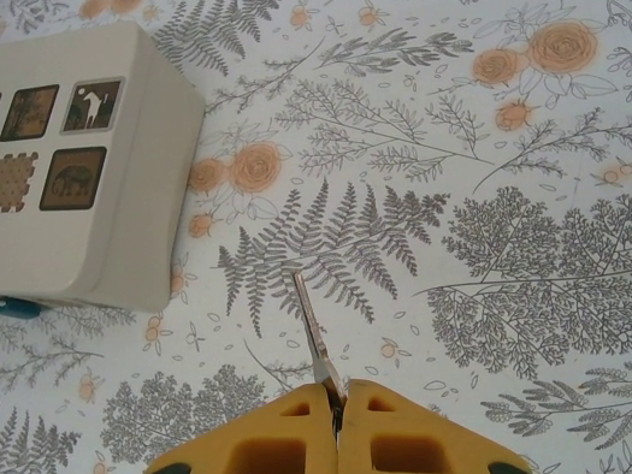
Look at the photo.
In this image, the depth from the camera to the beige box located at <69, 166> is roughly 0.282 meters.
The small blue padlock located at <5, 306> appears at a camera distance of 0.338 meters.
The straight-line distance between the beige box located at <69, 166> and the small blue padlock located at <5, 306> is 0.128 meters.
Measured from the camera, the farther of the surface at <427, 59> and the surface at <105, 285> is the surface at <427, 59>.
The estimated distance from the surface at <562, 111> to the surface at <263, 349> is 0.234 meters.
